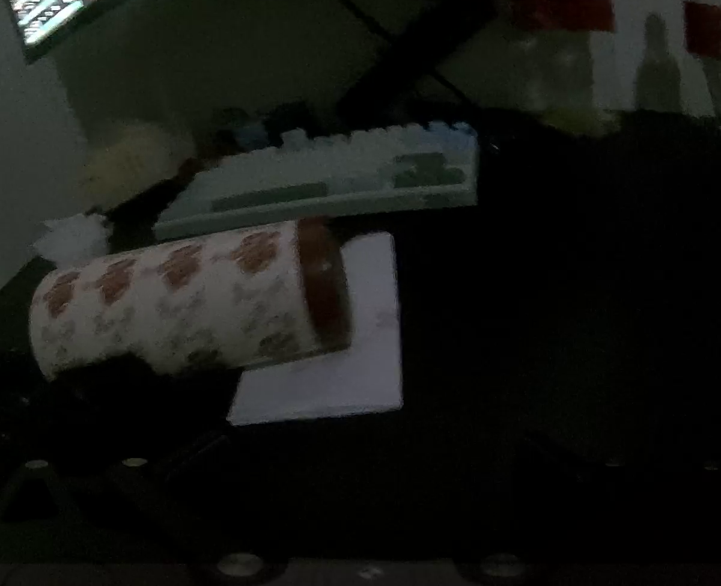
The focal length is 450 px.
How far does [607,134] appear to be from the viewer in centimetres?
41.6

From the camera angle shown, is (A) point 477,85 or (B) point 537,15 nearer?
(B) point 537,15

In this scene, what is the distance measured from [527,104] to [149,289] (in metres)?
0.528

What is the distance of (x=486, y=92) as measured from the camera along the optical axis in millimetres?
541

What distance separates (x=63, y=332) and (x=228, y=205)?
0.805ft

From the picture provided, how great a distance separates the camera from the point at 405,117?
0.552 metres

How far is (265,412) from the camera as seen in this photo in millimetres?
207

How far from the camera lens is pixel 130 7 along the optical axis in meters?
0.553

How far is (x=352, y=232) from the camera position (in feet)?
1.110

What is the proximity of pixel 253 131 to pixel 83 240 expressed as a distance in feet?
0.823

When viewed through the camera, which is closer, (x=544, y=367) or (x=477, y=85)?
(x=544, y=367)

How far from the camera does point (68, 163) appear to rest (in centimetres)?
79.0

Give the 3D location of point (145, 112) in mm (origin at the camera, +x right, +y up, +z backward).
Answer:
(-377, 324, -680)

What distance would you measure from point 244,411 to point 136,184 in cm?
48.7

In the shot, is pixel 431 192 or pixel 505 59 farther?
pixel 505 59

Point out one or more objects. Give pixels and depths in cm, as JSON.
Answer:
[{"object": "patterned container", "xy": [183, 300], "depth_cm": 20.5}, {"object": "white sheet", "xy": [339, 369], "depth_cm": 21.9}, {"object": "keyboard", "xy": [327, 183], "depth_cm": 37.9}]

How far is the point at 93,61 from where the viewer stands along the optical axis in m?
0.627

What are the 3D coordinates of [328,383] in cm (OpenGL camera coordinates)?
(-1.6, -4.3, -21.3)
